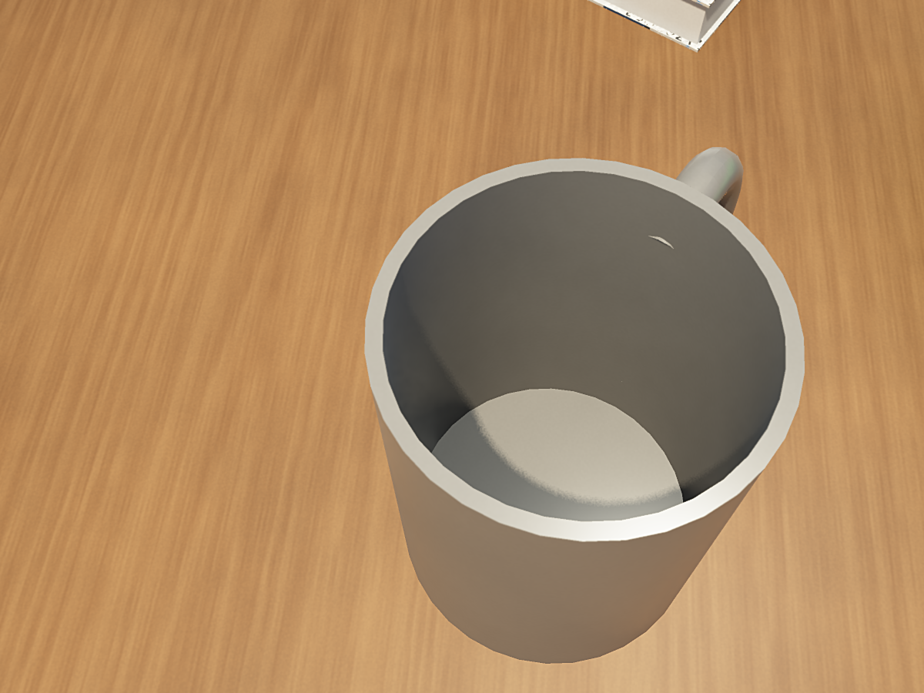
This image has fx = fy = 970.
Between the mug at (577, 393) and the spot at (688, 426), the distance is 1.5 inches.
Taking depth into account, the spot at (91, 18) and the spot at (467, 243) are 8.5 inches apart.
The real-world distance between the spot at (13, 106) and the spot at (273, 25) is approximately 3.5 inches.
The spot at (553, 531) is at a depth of 5.7 inches.
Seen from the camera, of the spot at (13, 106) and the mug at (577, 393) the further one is the spot at (13, 106).
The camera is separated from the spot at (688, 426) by 8.8 inches.
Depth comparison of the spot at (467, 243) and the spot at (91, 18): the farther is the spot at (91, 18).
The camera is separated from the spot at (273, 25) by 12.9 inches.
